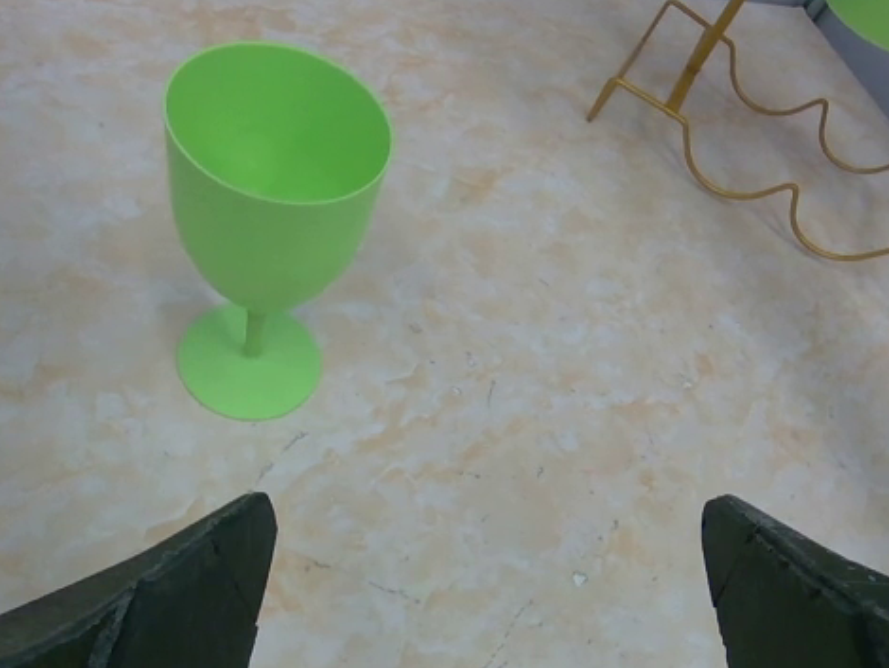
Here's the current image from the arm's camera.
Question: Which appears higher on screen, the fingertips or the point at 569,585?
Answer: the fingertips

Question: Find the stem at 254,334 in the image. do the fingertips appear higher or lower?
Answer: lower

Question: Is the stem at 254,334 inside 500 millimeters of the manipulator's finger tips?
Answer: yep

